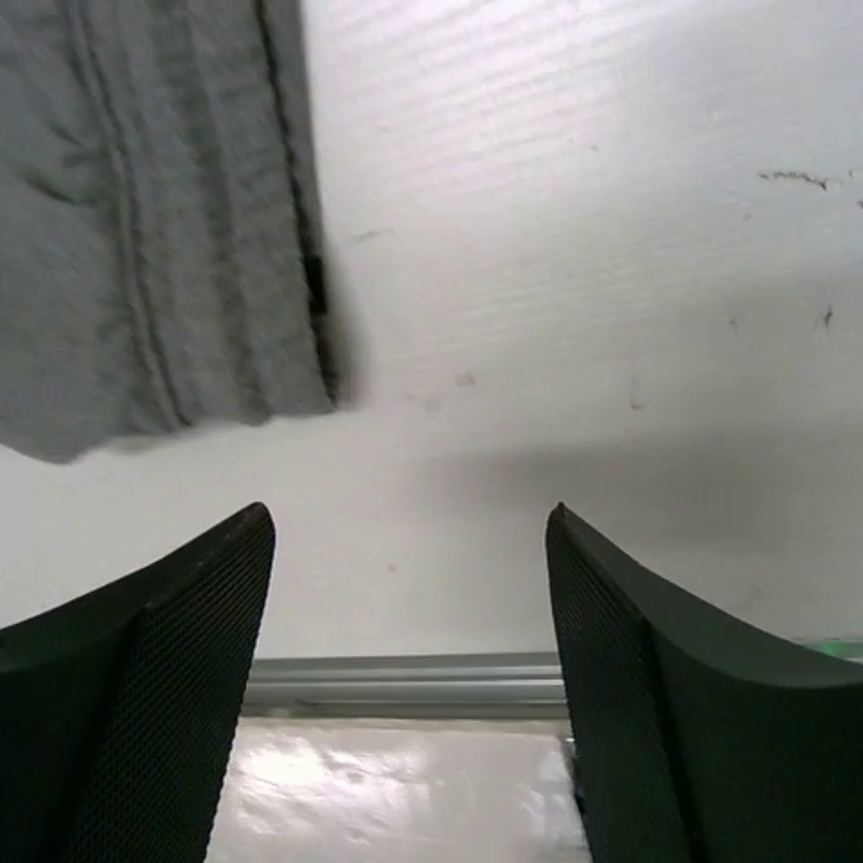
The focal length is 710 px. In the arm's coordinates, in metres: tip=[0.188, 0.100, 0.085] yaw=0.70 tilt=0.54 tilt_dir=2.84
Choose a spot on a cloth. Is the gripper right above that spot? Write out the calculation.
Cloth: pixel (90, 232)
Going straight down, the gripper lands at: (495, 394)
Error right in the picture ≈ -0.122 m
Error up in the picture ≈ 0.046 m
Picture right, in the arm's axes = (cos(yaw), sin(yaw)) = (cos(0.70), sin(0.70)) = (0.765, 0.644)
Picture up, in the arm's axes = (-sin(yaw), cos(yaw)) = (-0.644, 0.765)
Move = error right × picture right + error up × picture up = -0.122 × (0.765, 0.644) + 0.046 × (-0.644, 0.765) = (-0.123, -0.043) m
Target = tip + move = (0.188, 0.100) + (-0.123, -0.043) = (0.065, 0.057) m
Distance to move = √((-0.123)² + (-0.043)²) = 0.130 m
Lined up (within 0.02 m)? 0.130 ≥ 0.02, so no
